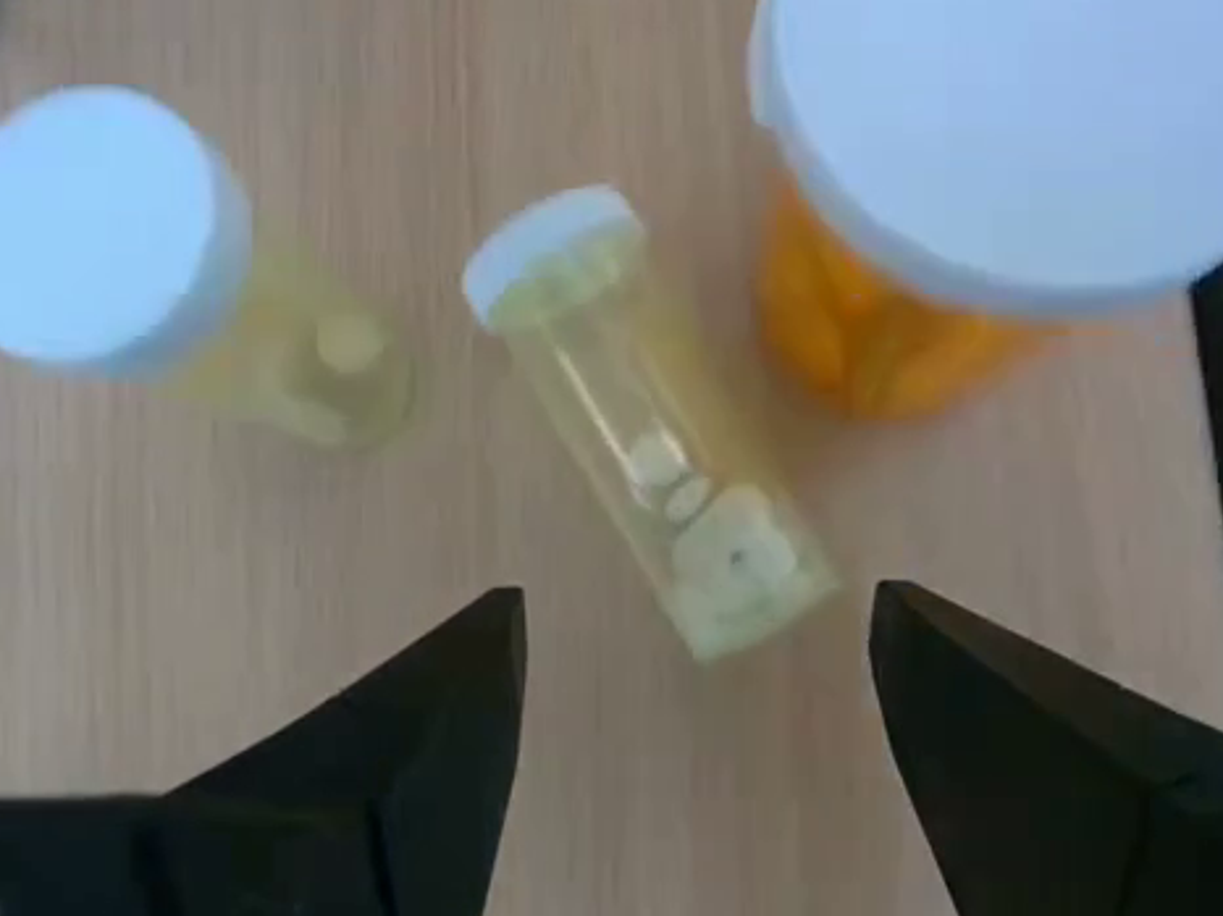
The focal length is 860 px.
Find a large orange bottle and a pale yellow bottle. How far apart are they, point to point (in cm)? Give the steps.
Large orange bottle: pixel (1048, 148), depth ≈ 6.7 cm
Pale yellow bottle: pixel (111, 276), depth ≈ 7.7 cm
Difference in the image plane ≈ 8.1 cm
Depth difference = 7.7 − 6.7 = 1.0 cm
Straight-line distance = √(difference in the image plane² + depth difference²) = √(8.1² + 1.0²) = 8.2 cm
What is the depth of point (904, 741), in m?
0.096
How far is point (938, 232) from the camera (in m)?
0.068
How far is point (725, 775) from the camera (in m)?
0.166
